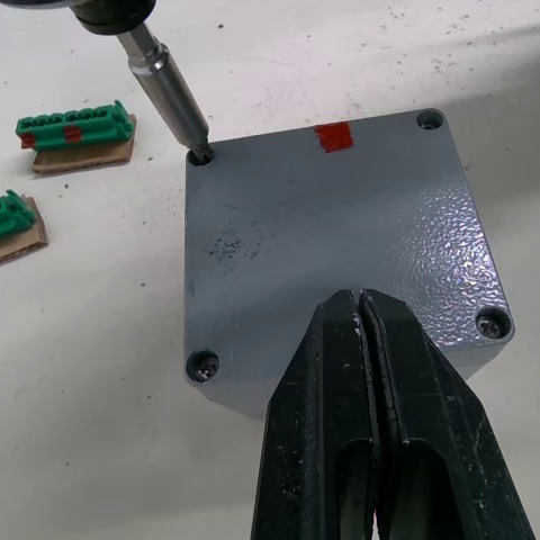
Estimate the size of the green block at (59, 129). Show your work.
True size: about 4.9 cm
Edge pixels: (18, 135), (131, 119)
Size in the image = sqrt((131 - 18)^2 + (135 - 119)^2) = 114 px
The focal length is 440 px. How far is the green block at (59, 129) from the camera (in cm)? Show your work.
Distance = focal length * true size / size in the image = 440 * 4.9 / 114 = 18.9 cm
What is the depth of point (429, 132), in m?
0.12
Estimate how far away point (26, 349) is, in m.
0.17
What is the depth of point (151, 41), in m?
0.09
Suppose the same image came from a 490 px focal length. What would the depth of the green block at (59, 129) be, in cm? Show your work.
Distance = focal length * true size / size in the image = 490 * 4.9 / 114 = 21.1 cm
